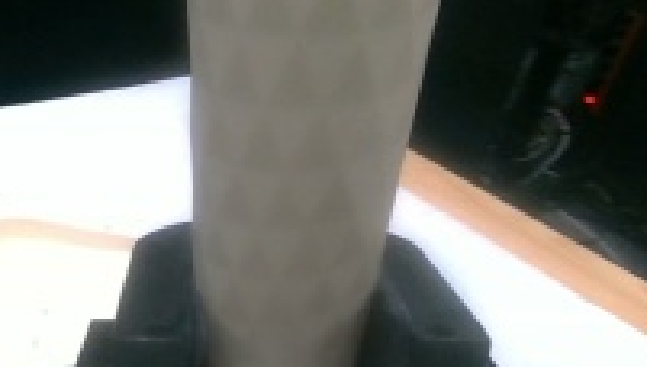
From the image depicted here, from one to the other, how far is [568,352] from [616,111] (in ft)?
5.525

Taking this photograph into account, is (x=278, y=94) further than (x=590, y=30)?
No

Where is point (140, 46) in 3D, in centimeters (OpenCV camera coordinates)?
(-35.6, -26.4, 134.9)

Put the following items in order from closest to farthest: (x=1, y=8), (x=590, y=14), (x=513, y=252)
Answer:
(x=513, y=252)
(x=1, y=8)
(x=590, y=14)

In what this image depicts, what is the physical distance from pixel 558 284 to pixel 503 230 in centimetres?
9.2

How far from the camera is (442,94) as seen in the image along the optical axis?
1.534 m

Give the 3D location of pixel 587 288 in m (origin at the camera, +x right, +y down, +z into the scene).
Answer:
(0.180, 0.074, 0.511)

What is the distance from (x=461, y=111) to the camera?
1584mm

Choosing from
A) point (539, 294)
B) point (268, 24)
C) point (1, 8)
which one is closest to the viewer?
point (268, 24)

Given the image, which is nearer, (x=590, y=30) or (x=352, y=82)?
(x=352, y=82)

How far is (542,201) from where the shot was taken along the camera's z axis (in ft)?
6.597

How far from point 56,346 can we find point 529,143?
176.4 centimetres

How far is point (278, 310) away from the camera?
0.267 feet

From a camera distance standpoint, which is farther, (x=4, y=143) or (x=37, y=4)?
(x=37, y=4)

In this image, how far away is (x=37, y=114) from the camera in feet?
1.770

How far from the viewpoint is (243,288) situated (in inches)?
3.18

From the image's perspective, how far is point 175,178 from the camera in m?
0.499

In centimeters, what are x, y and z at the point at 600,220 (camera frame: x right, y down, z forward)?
(72.7, 10.6, 199.9)

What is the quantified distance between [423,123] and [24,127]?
1.123 meters

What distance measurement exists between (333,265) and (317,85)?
0.022 metres

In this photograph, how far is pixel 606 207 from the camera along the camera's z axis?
6.567ft

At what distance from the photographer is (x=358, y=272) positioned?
3.27 inches

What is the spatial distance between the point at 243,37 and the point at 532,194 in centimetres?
199.6
